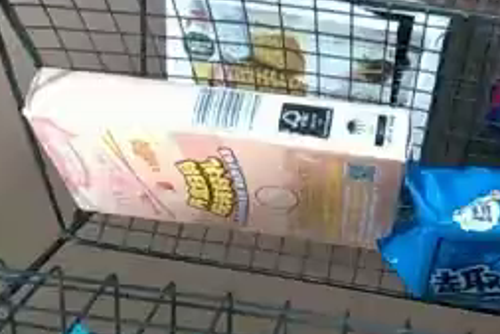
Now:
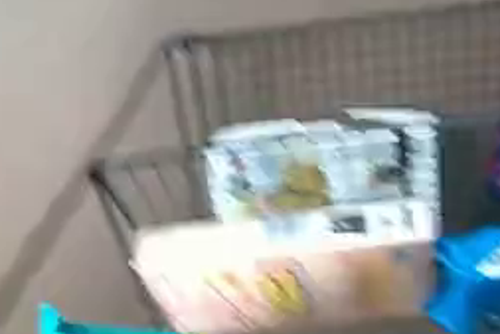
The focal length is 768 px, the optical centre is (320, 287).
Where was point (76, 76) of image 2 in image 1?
out of view
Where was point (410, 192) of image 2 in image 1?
[396, 100]
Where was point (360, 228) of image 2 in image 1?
[322, 129]
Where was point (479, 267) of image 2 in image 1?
[458, 215]
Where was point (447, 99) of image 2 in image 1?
out of view
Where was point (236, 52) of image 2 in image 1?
out of view
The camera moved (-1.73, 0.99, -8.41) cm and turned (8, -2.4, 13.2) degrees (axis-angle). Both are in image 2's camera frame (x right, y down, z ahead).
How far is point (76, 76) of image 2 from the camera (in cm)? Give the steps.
Match in image 1: out of view, so can't triangulate
Depth by eye ≈ 57.2 cm
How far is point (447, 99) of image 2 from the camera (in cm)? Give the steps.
Match in image 1: out of view, so can't triangulate
Depth by eye ≈ 55.0 cm
